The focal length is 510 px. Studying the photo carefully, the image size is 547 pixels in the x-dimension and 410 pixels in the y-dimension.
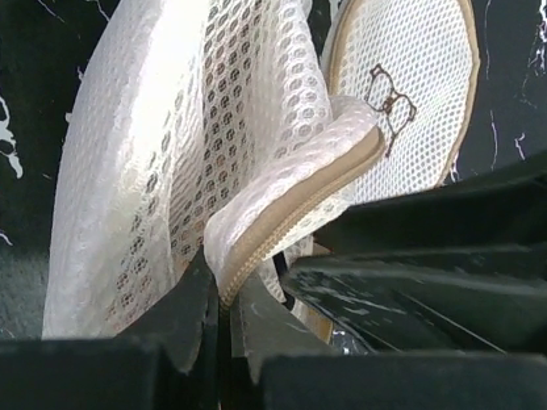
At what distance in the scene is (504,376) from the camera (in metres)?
0.035

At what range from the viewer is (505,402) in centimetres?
3.4

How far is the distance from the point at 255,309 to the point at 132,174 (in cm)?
7.2

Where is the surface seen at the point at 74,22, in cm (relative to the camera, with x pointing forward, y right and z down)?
(22.3, -9.0, -8.2)

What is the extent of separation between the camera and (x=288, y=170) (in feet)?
0.408

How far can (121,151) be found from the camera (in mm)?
151

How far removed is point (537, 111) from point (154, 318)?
39.9cm

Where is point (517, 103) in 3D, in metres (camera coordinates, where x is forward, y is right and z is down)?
(0.392, 0.181, -0.076)

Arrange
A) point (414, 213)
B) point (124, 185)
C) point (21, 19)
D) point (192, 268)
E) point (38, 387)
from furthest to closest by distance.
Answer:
1. point (21, 19)
2. point (414, 213)
3. point (124, 185)
4. point (192, 268)
5. point (38, 387)

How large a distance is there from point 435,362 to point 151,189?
12.7cm

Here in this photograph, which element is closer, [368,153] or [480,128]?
[368,153]

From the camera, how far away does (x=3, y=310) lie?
0.763 ft

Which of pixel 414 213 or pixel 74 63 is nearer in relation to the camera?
pixel 414 213

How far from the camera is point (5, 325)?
235 millimetres

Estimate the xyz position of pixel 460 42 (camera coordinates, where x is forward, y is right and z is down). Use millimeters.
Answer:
(334, 119, -104)

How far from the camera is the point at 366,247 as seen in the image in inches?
7.48

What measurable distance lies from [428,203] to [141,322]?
11.7 centimetres

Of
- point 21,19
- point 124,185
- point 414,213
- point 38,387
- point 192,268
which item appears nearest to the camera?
point 38,387

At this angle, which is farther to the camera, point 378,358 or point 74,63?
point 74,63

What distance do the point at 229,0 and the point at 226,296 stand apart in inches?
4.12

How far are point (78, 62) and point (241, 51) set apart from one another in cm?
10.4

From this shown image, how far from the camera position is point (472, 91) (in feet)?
1.147

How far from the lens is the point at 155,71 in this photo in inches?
5.92
